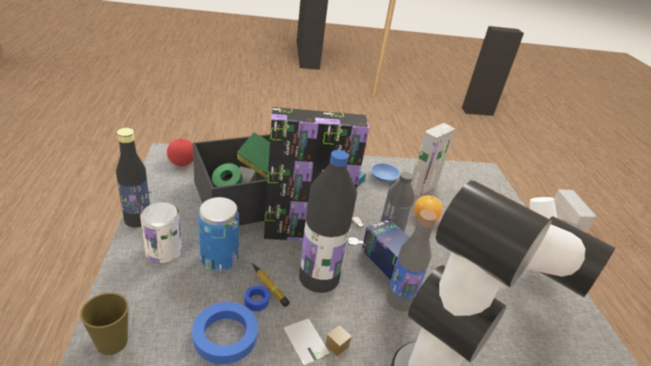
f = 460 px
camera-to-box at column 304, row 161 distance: 37.1 in.
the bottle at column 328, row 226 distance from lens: 33.3 in.
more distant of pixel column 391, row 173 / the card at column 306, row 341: Pixel column 391, row 173.
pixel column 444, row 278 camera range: 25.9 in.
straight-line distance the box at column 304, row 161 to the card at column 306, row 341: 13.8 in.
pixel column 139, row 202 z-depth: 39.5 in.
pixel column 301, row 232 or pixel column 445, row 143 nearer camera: Pixel column 301, row 232.
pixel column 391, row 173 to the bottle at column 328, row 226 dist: 21.4 in.
